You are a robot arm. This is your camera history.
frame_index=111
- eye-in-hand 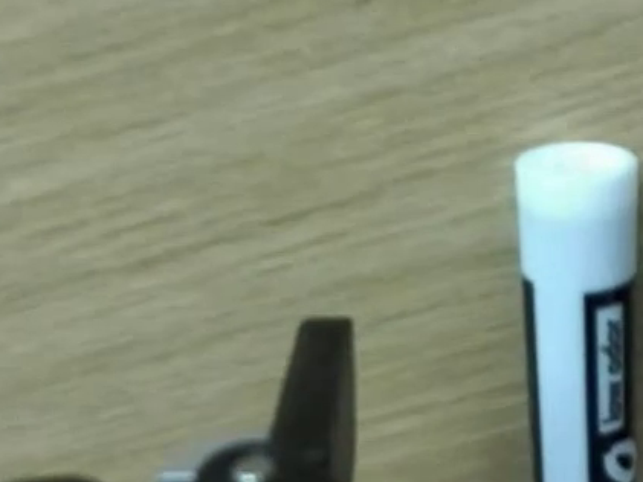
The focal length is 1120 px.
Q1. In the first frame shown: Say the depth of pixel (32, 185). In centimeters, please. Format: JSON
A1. {"estimate_cm": 18.3}

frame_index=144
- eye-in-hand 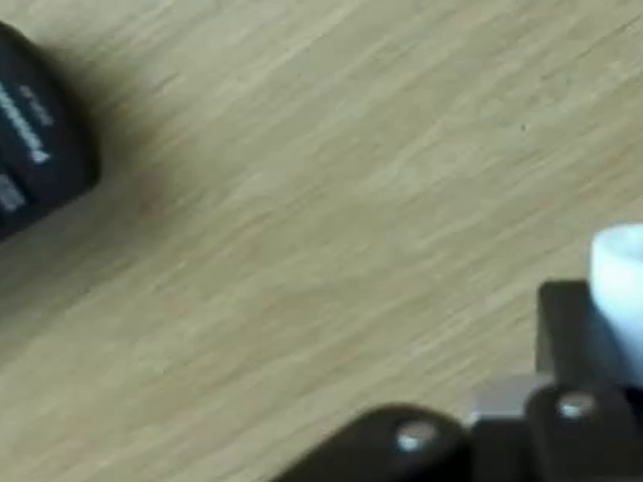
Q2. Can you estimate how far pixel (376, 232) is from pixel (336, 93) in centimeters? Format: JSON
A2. {"estimate_cm": 4.0}

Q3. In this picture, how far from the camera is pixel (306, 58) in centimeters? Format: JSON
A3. {"estimate_cm": 29.7}

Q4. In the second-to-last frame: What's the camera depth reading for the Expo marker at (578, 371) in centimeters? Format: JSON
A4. {"estimate_cm": 17.0}

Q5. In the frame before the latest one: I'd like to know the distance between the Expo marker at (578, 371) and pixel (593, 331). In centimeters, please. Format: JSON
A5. {"estimate_cm": 0.7}

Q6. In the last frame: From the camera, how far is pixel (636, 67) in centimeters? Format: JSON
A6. {"estimate_cm": 27.7}

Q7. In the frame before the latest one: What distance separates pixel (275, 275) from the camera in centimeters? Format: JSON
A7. {"estimate_cm": 18.6}

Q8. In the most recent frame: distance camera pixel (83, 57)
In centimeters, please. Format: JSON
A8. {"estimate_cm": 31.1}

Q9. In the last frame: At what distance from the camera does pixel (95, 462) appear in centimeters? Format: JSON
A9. {"estimate_cm": 35.5}

